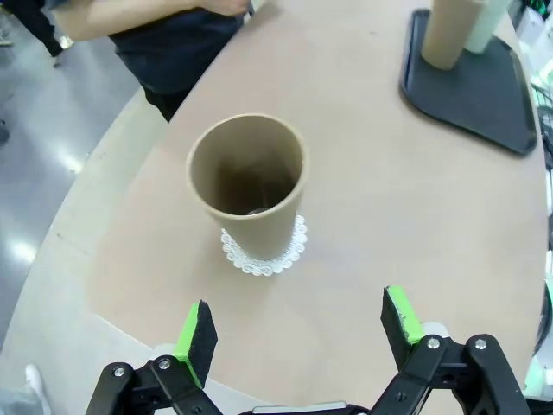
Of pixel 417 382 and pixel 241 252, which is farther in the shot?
pixel 241 252

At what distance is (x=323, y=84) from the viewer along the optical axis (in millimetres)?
451

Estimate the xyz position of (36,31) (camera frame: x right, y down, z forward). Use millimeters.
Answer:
(-1940, -1452, 1687)

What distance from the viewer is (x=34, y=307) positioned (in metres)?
1.200

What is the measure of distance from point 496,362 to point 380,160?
1.147 ft

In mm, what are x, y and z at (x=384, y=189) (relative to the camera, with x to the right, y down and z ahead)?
(137, -26, 378)

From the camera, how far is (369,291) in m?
0.332

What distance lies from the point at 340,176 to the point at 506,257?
253 mm

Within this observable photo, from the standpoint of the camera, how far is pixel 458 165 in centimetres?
38.6

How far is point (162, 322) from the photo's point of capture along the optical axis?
1.083ft

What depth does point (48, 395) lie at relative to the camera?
40.23 inches

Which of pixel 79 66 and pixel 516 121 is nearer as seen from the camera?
pixel 516 121

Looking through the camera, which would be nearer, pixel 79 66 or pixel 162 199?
pixel 162 199

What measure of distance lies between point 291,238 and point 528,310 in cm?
33.5

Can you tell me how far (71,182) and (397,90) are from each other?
167.2 centimetres

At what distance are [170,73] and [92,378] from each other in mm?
1266

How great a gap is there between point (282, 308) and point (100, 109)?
1876 millimetres

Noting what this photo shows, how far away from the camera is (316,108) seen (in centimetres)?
43.3

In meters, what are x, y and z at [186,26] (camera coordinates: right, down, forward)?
(-0.173, -0.356, 0.517)

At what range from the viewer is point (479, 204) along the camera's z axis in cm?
36.2

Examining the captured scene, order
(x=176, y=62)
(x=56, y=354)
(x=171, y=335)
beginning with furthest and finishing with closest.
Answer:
1. (x=56, y=354)
2. (x=176, y=62)
3. (x=171, y=335)

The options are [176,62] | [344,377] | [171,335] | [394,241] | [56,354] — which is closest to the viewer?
[344,377]

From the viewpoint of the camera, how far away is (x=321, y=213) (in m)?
0.370
